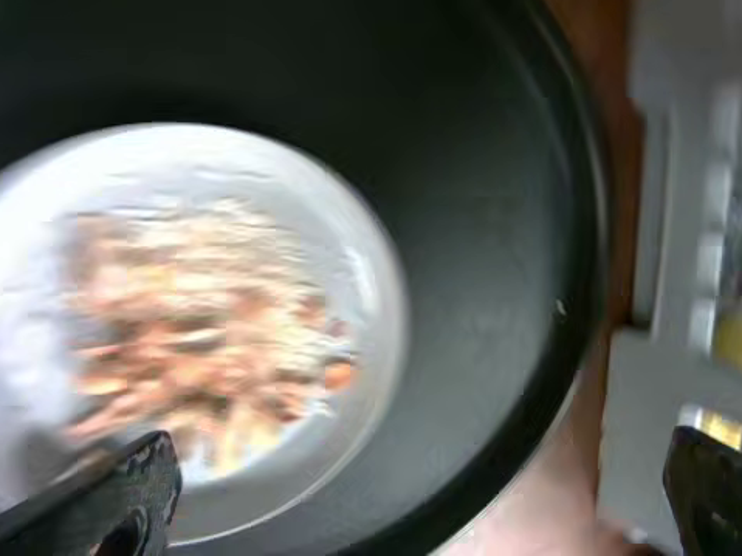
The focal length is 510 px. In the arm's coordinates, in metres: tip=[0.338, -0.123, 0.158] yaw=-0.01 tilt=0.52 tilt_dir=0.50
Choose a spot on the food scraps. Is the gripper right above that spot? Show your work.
Food scraps: at (194, 322)
Where the gripper would land: (270, 285)
Gap right in the image ~ -0.034 m
Gap up in the image ~ -0.012 m
Image right, in the arm's axes = (cos(yaw), sin(yaw)) = (cos(-0.01), sin(-0.01)) = (1.000, -0.010)
Image up, in the arm's axes = (-sin(yaw), cos(yaw)) = (0.010, 1.000)
Move = gap right * image right + gap up * image up = -0.034 * (1.000, -0.010) + (-0.012) * (0.010, 1.000) = (-0.034, -0.012) m
Target = tip + move = (0.338, -0.123) + (-0.034, -0.012) = (0.304, -0.135) m
Length of the move = sqrt((-0.034)**2 + (-0.012)**2) = 0.036 m
Lined up (within 0.02 m)? 0.036 >= 0.02, so no
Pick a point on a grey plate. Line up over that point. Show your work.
Grey plate: at (371, 264)
Where the gripper would land: (270, 285)
Gap right in the image ~ 0.050 m
Gap up in the image ~ 0.006 m
Image right, in the arm's axes = (cos(yaw), sin(yaw)) = (cos(-0.01), sin(-0.01)) = (1.000, -0.010)
Image up, in the arm's axes = (-sin(yaw), cos(yaw)) = (0.010, 1.000)
Move = gap right * image right + gap up * image up = 0.050 * (1.000, -0.010) + 0.006 * (0.010, 1.000) = (0.050, 0.005) m
Target = tip + move = (0.338, -0.123) + (0.050, 0.005) = (0.388, -0.118) m
Length of the move = sqrt(0.050**2 + 0.005**2) = 0.050 m
Already lined up (within 0.02 m)? 0.050 >= 0.02, so no
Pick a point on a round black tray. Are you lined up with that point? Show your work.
Round black tray: at (502, 231)
Where the gripper would land: (270, 285)
Gap right in the image ~ 0.135 m
Gap up in the image ~ 0.019 m
Image right, in the arm's axes = (cos(yaw), sin(yaw)) = (cos(-0.01), sin(-0.01)) = (1.000, -0.010)
Image up, in the arm's axes = (-sin(yaw), cos(yaw)) = (0.010, 1.000)
Move = gap right * image right + gap up * image up = 0.135 * (1.000, -0.010) + 0.019 * (0.010, 1.000) = (0.135, 0.018) m
Target = tip + move = (0.338, -0.123) + (0.135, 0.018) = (0.473, -0.105) m
Length of the move = sqrt(0.135**2 + 0.018**2) = 0.136 m
Lined up (within 0.02 m)? 0.136 >= 0.02, so no
